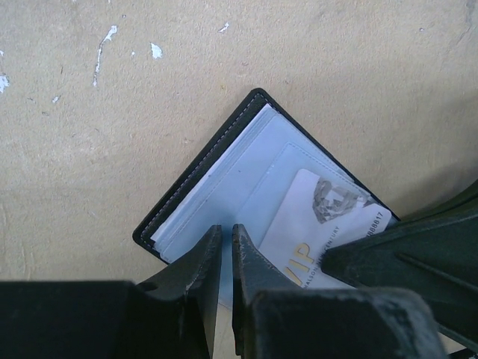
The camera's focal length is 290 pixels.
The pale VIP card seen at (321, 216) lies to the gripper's right.
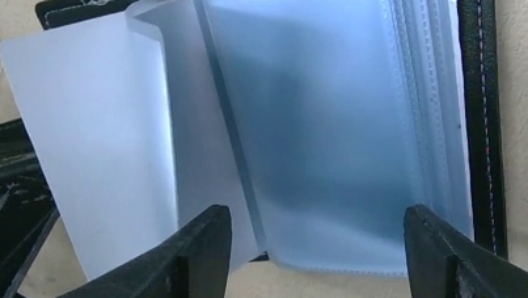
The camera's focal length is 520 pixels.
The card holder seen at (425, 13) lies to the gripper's right.
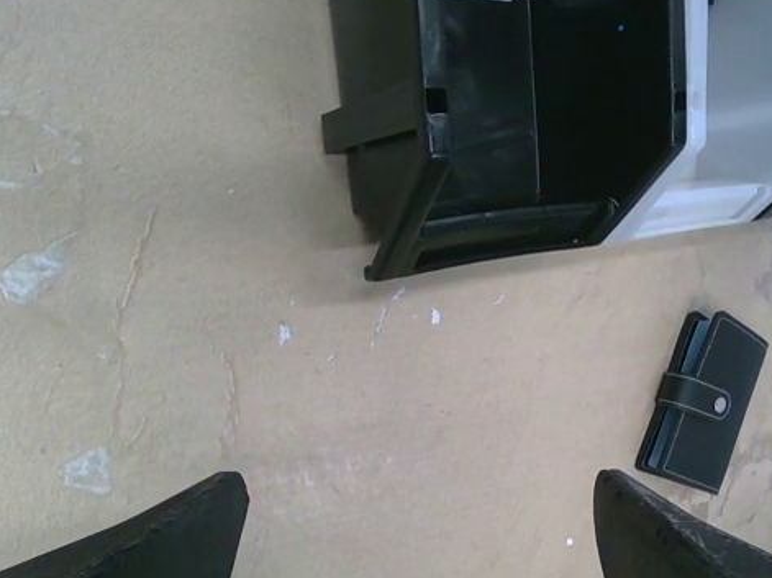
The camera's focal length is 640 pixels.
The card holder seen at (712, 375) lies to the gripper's right.
